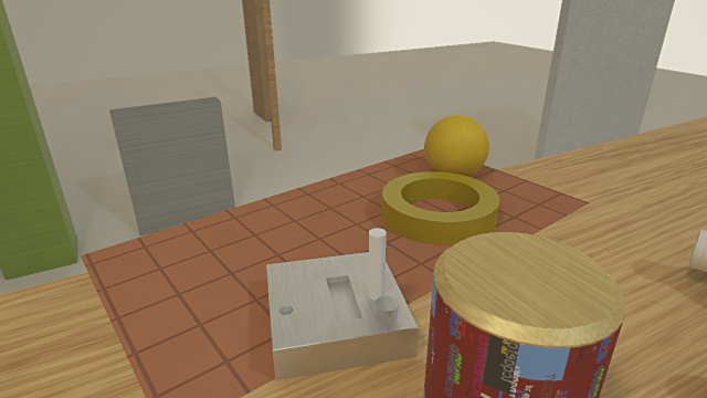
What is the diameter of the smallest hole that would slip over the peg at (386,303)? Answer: 0.6 inches
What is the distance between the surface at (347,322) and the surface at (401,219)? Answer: 6.0 inches
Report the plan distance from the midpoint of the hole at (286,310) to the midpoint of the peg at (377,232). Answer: 2.4 inches
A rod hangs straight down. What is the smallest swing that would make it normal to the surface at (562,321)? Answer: 0 deg
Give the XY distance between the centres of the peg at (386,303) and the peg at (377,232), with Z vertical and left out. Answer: 0.8 inches
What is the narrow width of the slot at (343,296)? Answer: 0.6 inches
